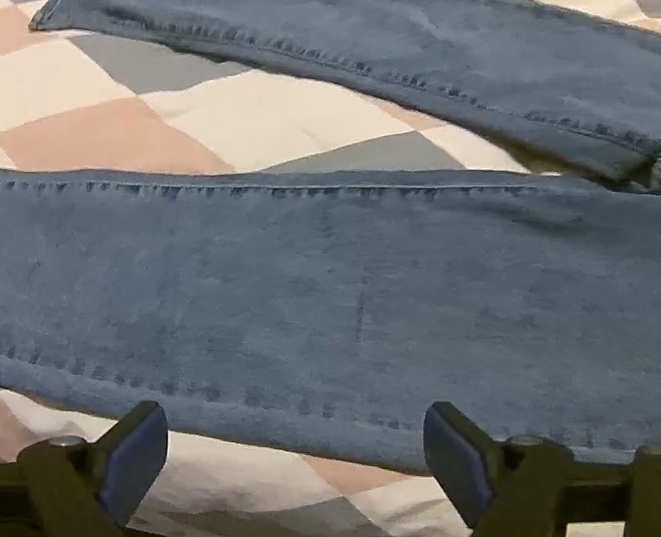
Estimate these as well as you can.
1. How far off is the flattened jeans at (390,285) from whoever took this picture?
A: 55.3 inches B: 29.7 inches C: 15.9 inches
C
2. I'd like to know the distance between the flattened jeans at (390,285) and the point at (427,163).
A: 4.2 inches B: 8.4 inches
A
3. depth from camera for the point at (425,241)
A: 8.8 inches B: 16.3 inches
B
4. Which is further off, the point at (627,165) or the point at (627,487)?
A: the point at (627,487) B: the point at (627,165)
B
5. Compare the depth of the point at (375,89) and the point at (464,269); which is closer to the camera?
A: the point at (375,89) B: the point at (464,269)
B
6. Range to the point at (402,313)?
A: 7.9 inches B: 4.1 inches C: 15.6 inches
C
